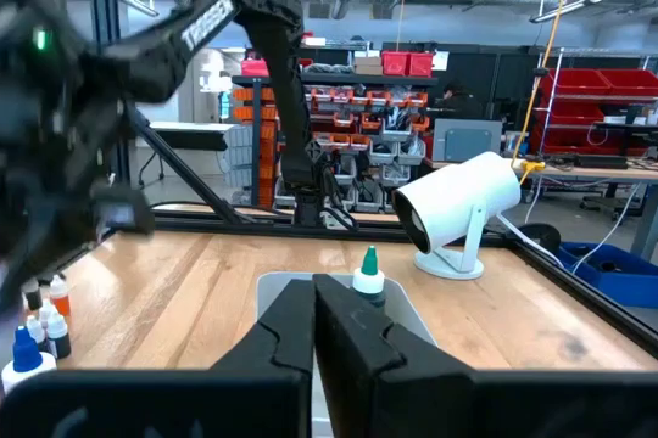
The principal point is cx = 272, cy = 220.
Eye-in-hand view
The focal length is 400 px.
Estimate where the white cylinder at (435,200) is relative to the camera in 3D, returning x, y, z in centimetres with axes x right, y down, z forward.
Answer: [22.8, -2.9, 55.6]
